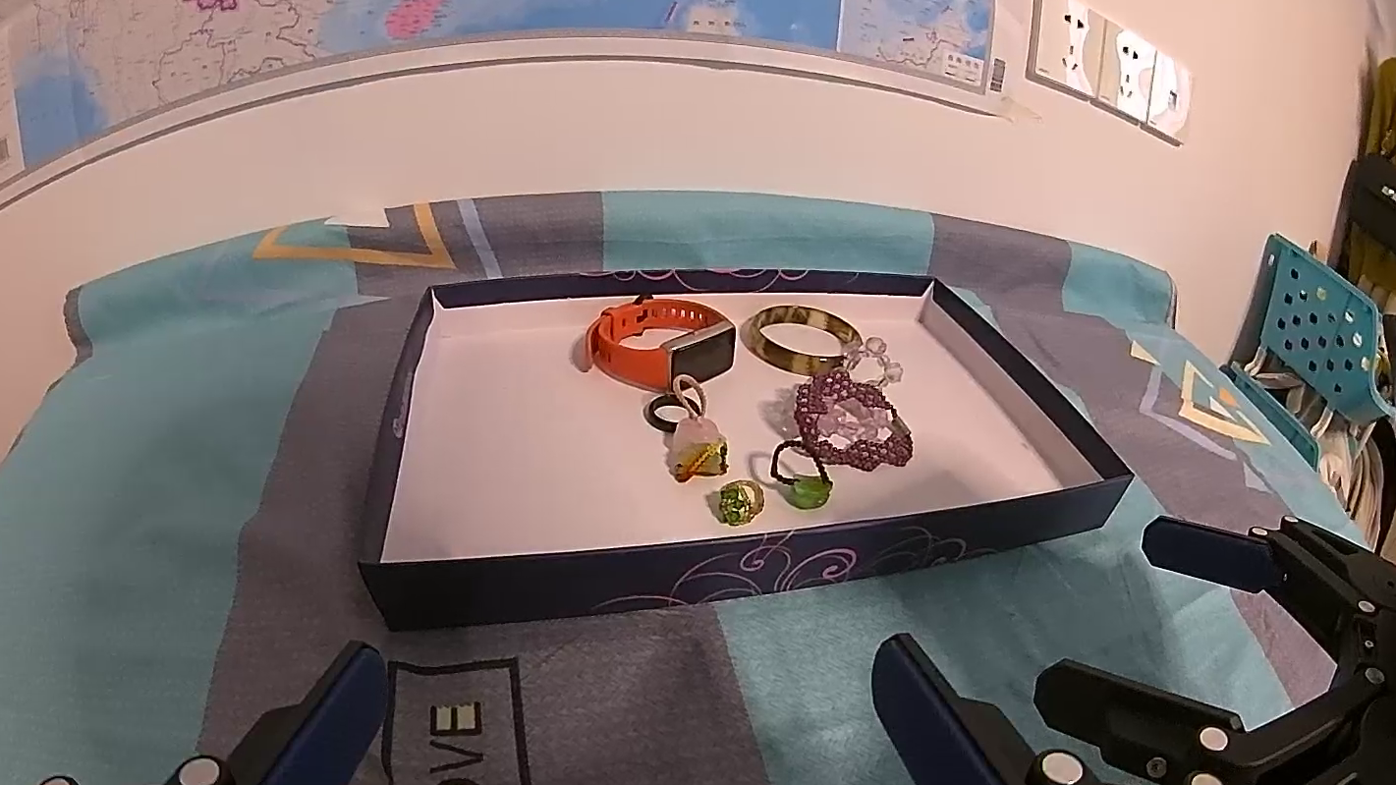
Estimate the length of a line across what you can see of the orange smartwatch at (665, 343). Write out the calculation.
Actual size ≈ 7.0 cm
Opposite edges: (585, 338), (735, 348)
Size in the image = √((735 - 585)² + (348 - 338)²) = 150 px
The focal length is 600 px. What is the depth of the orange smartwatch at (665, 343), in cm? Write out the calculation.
Depth = focal length × actual size / size in the image = 600 × 7.0 / 150 = 28.0 cm
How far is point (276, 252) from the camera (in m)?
0.339
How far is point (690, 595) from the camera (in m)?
0.182
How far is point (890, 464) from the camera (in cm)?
23.9
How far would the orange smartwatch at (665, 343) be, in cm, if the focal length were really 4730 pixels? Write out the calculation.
Depth = focal length × actual size / size in the image = 4730 × 7.0 / 150 = 220.7 cm
